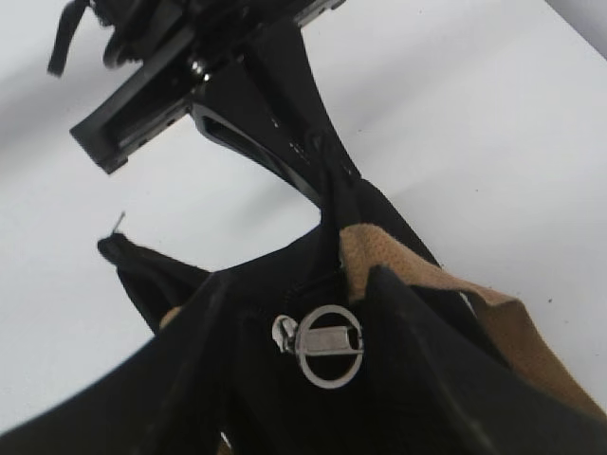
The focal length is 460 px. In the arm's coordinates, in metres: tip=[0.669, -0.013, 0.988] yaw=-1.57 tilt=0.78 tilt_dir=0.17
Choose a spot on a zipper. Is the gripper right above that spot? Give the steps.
Zipper: pixel (322, 342)
Going straight down, the gripper lands at: (313, 318)
Offset right in the image ≈ 0.003 m
Offset up in the image ≈ -0.007 m
Image right, in the arm's axes = (cos(yaw), sin(yaw)) = (cos(-1.57), sin(-1.57)) = (0.001, -1.000)
Image up, in the arm's axes = (-sin(yaw), cos(yaw)) = (1.000, 0.001)
Move = offset right × image right + offset up × image up = 0.003 × (0.001, -1.000) + (-0.007) × (1.000, 0.001) = (-0.007, -0.003) m
Target = tip + move = (0.669, -0.013) + (-0.007, -0.003) = (0.662, -0.016) m
Distance to move = √((-0.007)² + (-0.003)²) = 0.008 m
Lined up (within 0.02 m)? 0.008 < 0.02, so yes
